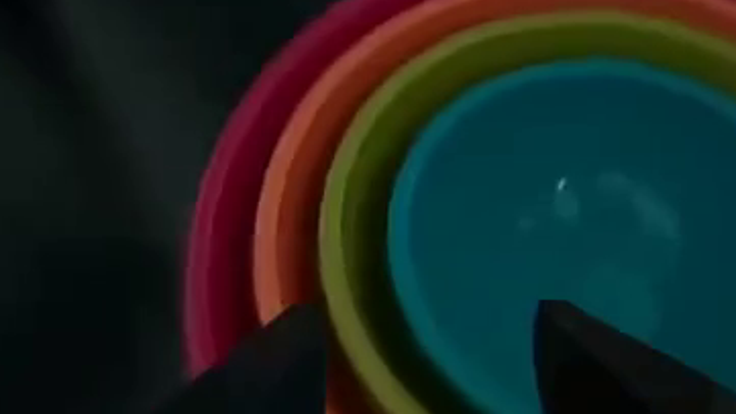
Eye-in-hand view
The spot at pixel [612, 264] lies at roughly 23.9 centimetres from the camera.
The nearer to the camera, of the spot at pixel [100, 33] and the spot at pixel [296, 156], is the spot at pixel [296, 156].
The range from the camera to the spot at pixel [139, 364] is 28.9 centimetres.
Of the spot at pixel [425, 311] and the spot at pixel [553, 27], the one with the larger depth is the spot at pixel [553, 27].
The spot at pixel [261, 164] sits 21.9 centimetres from the camera.
